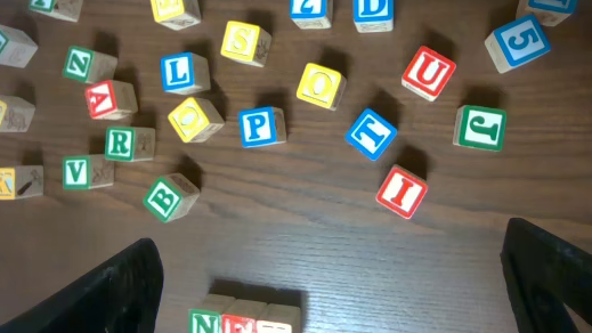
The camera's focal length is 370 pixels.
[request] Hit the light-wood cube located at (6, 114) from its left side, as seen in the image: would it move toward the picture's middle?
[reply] Yes
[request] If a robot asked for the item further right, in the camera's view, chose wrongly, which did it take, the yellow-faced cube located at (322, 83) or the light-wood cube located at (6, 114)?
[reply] The light-wood cube
